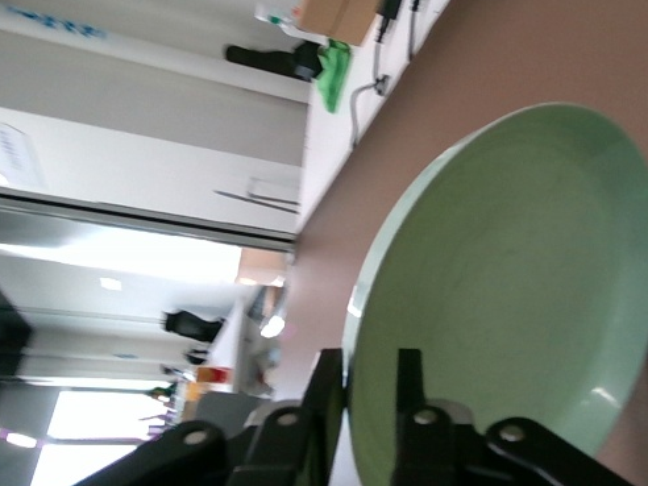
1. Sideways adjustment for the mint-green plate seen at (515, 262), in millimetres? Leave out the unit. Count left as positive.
-55
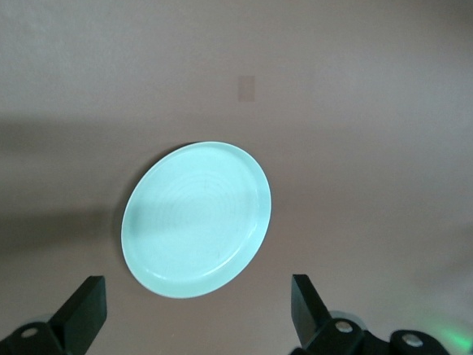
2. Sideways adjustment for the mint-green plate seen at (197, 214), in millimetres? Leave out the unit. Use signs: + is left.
15
